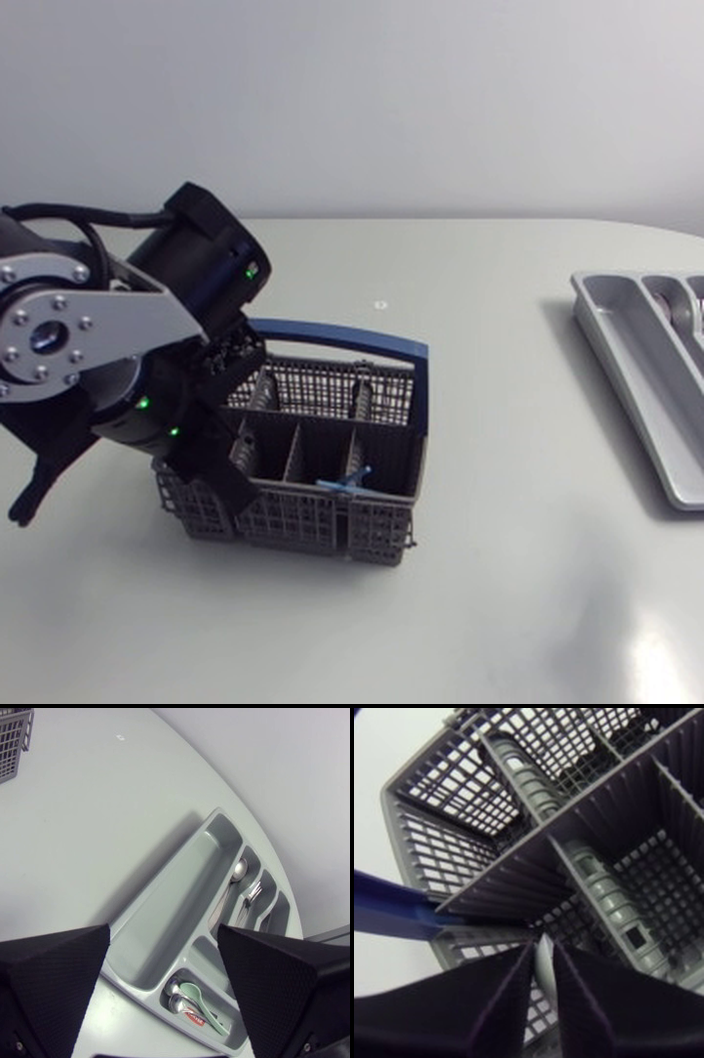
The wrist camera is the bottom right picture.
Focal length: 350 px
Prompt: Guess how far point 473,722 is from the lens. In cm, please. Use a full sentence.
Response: Measured from the camera, point 473,722 is 15.6 centimeters away.

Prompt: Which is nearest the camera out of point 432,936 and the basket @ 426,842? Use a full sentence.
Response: Of the basket @ 426,842 and point 432,936, the one nearer the lens is point 432,936.

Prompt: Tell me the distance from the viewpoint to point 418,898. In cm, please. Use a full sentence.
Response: From where the picture was taken, point 418,898 is about 13.7 centimeters away.

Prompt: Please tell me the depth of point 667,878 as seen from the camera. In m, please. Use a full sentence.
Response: From the viewpoint of this photo, point 667,878 is 0.209 meters away.

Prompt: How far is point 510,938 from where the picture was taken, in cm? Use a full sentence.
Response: Point 510,938 has a depth from the camera of 19.3 centimeters.

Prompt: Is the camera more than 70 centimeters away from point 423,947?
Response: No

